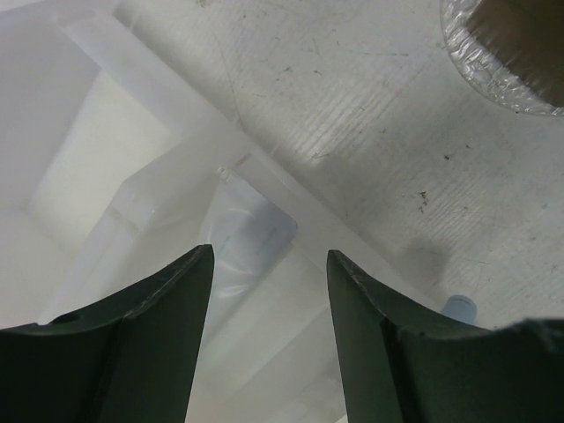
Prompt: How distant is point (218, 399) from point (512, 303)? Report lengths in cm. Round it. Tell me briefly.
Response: The segment joining point (512, 303) and point (218, 399) has a length of 21 cm.

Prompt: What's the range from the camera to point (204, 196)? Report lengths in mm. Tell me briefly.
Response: The distance from the camera to point (204, 196) is 188 mm.

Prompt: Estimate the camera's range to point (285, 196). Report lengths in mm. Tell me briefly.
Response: Seen from the camera, point (285, 196) lies at a depth of 181 mm.

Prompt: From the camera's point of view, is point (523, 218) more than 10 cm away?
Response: Yes

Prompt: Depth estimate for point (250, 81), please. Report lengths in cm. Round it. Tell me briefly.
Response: The distance from the camera to point (250, 81) is 21 cm.

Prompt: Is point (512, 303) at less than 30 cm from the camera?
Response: Yes

